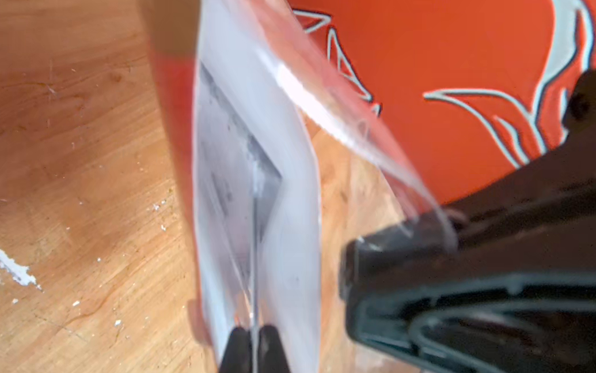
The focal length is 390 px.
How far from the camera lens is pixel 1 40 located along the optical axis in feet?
0.708

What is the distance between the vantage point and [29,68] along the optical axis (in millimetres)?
226

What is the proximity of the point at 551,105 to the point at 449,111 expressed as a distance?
103 millimetres

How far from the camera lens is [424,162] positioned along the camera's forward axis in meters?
0.559

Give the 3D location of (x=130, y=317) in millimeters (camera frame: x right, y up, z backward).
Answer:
(-104, -74, -241)

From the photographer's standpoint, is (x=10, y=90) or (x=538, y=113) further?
(x=538, y=113)

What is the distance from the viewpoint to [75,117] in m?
0.242

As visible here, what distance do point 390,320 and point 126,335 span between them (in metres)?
0.198

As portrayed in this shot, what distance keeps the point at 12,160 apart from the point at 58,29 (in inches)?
3.80

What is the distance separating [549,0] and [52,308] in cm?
50.1

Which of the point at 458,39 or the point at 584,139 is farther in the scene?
the point at 458,39

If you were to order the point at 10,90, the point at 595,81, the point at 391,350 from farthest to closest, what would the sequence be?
the point at 10,90 > the point at 595,81 > the point at 391,350

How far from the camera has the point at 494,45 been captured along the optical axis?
45.2 centimetres

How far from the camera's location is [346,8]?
0.508 meters

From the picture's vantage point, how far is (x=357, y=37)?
519mm

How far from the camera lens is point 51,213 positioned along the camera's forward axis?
0.720ft

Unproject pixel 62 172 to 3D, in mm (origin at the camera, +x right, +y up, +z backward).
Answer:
(-148, 8, -228)

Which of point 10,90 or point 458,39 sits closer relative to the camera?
point 10,90

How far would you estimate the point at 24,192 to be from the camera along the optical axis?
0.211 m

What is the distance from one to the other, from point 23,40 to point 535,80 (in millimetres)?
495

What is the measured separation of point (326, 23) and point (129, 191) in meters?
0.384

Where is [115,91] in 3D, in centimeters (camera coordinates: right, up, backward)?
(-13.5, 6.5, -26.6)

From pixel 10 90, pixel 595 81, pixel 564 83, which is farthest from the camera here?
pixel 564 83
